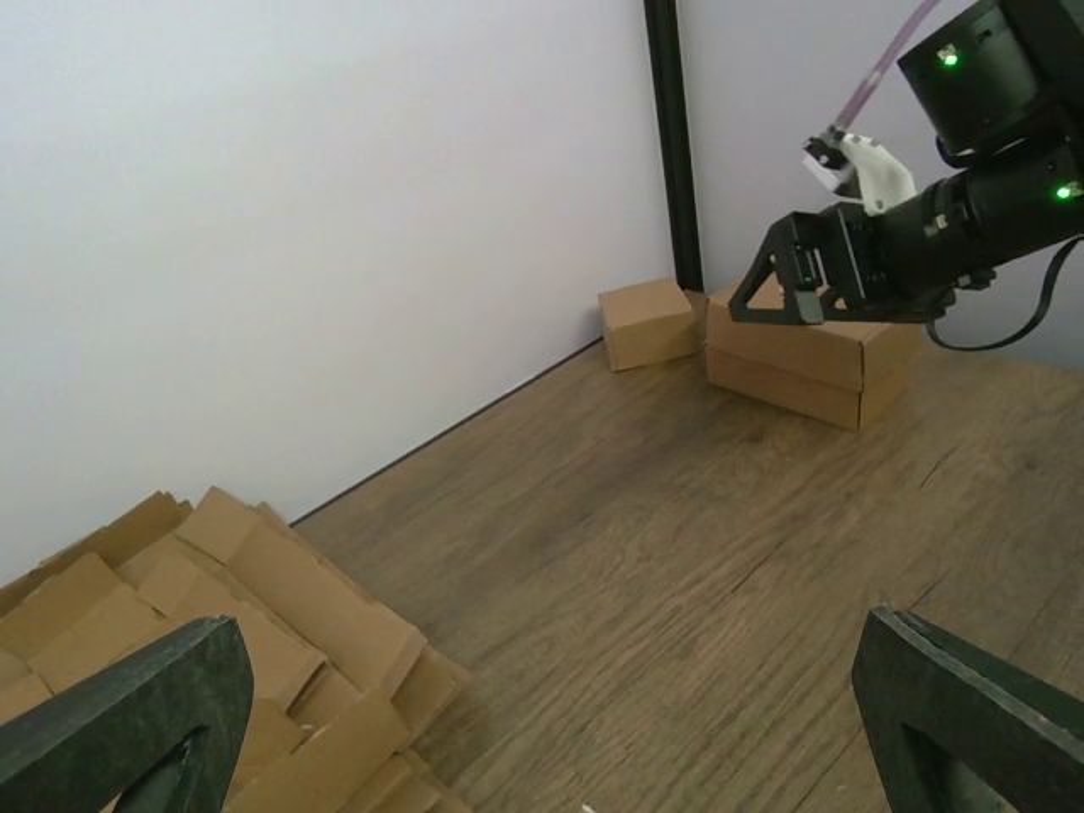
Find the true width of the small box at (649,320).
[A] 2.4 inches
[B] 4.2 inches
[B]

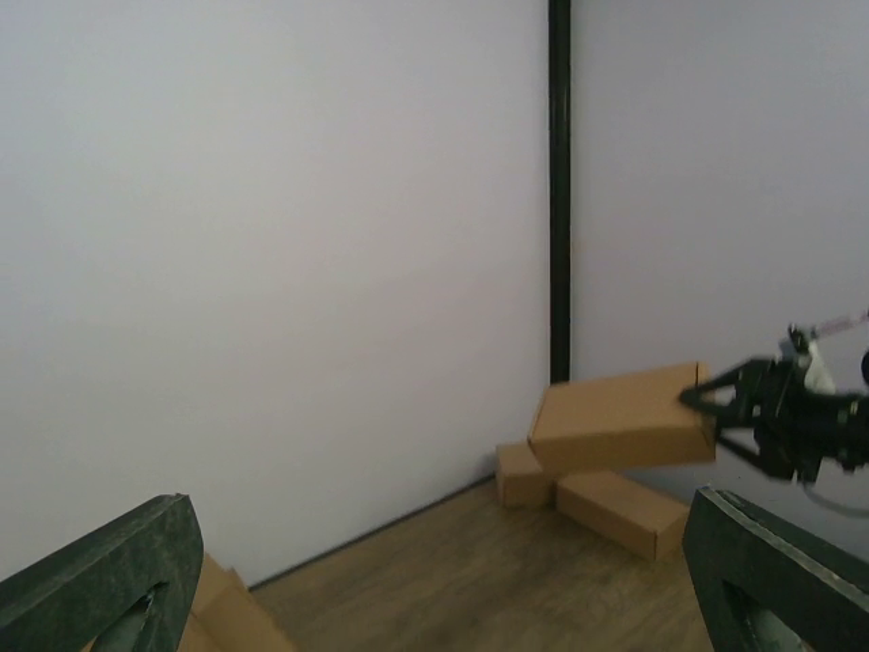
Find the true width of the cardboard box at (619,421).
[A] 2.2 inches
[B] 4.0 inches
[B]

